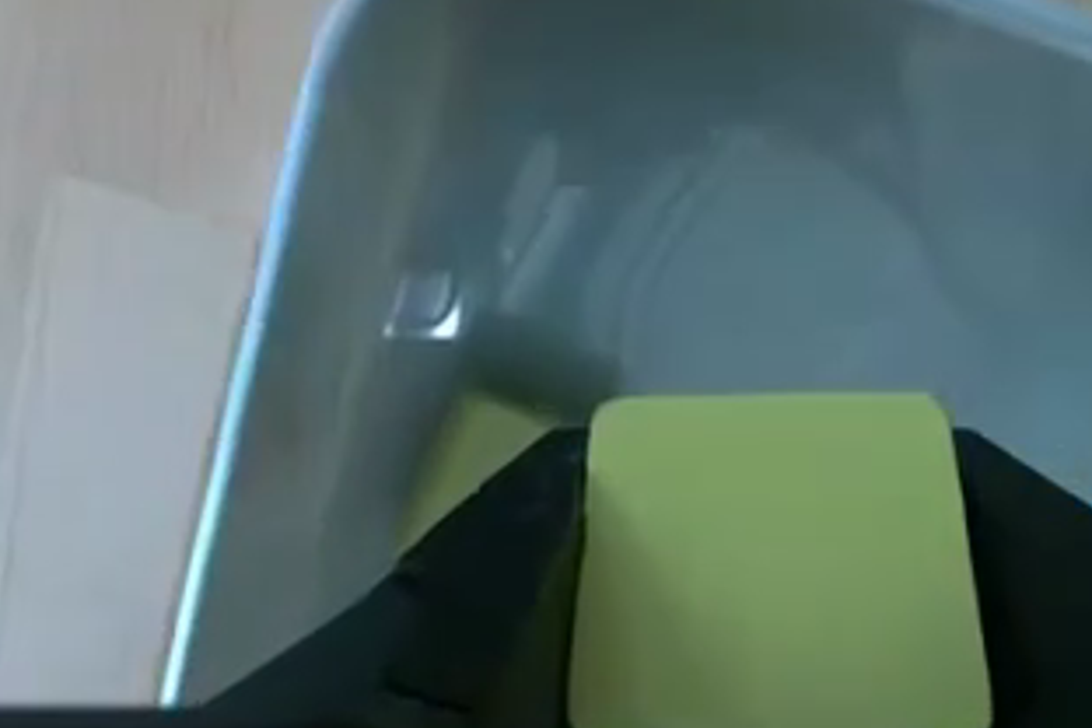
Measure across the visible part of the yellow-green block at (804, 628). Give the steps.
Real span ≈ 3.0 cm
Edges: (575, 628), (981, 628)
Span in the image = 981 − 575 = 406 px
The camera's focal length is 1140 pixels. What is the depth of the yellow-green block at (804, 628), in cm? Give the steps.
Distance from the camera = focal length × real span / span in the image = 1140 × 3.0 / 406 = 8.4 cm
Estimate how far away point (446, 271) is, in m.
0.176
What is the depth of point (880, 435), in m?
0.092
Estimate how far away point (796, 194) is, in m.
0.179
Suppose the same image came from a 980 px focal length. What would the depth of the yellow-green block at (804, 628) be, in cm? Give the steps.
Distance from the camera = focal length × real span / span in the image = 980 × 3.0 / 406 = 7.2 cm
